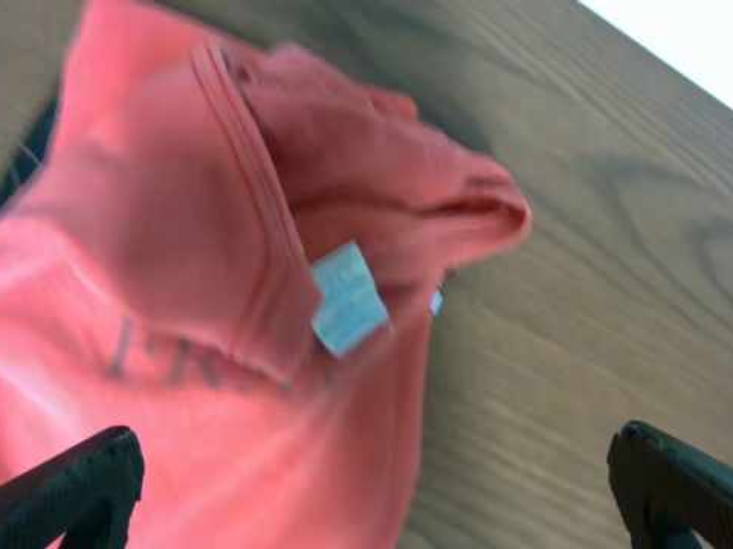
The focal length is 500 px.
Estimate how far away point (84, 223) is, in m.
0.157
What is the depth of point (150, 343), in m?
0.170
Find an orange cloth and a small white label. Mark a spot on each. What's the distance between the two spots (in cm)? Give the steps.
Orange cloth: at (124, 313), depth ≈ 16.1 cm
Small white label: at (351, 314), depth ≈ 20.4 cm
Offset across the image ≈ 7.2 cm
Depth offset = 20.4 - 16.1 = 4.3 cm
Straight-line distance = √(offset across the image² + depth offset²) = √(7.2² + 4.3²) = 8.4 cm
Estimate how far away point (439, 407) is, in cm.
28.2
